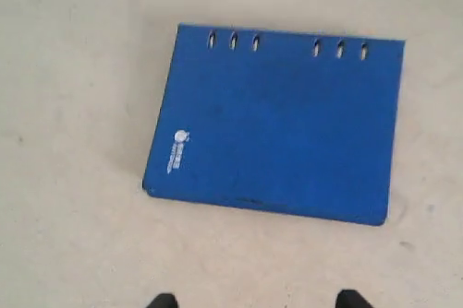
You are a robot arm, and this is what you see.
[request] Tell me how wide the binder at x=276, y=124 is.
[reply] 18.8 cm.
